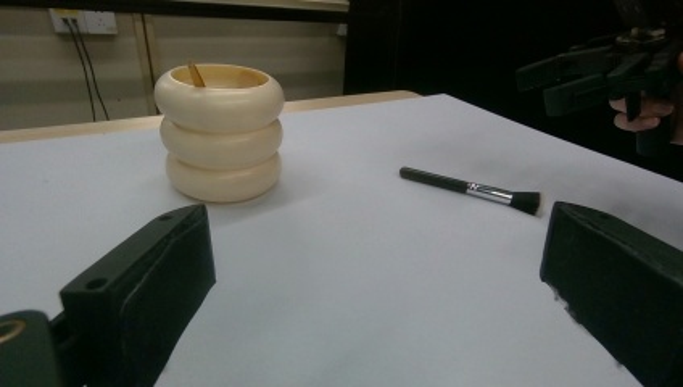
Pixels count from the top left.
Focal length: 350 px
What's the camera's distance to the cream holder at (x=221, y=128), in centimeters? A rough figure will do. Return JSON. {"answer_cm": 26}
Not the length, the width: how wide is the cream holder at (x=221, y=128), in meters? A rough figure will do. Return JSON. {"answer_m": 0.10}
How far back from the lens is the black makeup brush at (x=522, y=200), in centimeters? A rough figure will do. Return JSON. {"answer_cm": 35}
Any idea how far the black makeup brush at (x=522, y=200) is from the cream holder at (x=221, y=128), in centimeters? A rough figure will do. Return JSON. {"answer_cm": 29}
